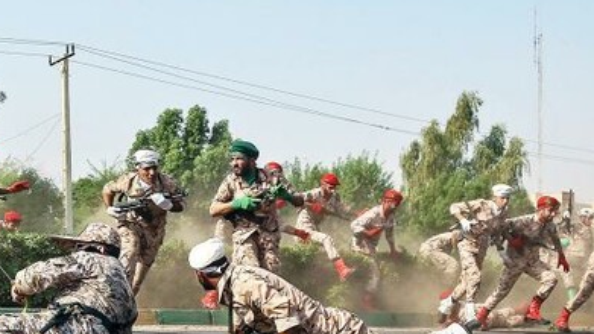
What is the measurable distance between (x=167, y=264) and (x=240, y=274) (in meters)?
9.38

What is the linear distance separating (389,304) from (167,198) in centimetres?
749

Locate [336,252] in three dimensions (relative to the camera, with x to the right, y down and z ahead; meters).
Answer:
(0.55, 1.19, 18.59)

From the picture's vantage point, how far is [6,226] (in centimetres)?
1776

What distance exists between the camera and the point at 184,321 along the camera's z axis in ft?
55.8

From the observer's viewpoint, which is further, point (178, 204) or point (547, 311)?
point (547, 311)

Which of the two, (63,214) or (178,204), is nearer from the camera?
(178,204)

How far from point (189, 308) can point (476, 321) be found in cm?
385

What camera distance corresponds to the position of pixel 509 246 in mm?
17807

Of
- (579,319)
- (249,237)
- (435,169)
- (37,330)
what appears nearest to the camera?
(37,330)

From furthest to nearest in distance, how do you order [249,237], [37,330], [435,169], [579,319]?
[435,169] → [579,319] → [249,237] → [37,330]

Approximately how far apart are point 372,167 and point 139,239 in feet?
161

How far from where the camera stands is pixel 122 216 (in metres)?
13.5

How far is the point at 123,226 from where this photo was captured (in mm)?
13668

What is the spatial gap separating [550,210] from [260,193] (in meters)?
6.12

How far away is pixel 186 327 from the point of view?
16.4 meters

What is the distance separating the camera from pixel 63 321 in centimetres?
815

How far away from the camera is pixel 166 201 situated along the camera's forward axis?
13.4 metres

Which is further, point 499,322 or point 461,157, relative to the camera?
point 461,157

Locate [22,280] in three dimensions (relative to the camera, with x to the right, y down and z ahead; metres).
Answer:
(-1.64, 0.68, 8.02)

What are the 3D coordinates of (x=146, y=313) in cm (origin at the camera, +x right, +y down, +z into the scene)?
(-187, 182, 1667)

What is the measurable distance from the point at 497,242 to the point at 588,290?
1.44 m

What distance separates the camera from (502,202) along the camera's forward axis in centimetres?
1740
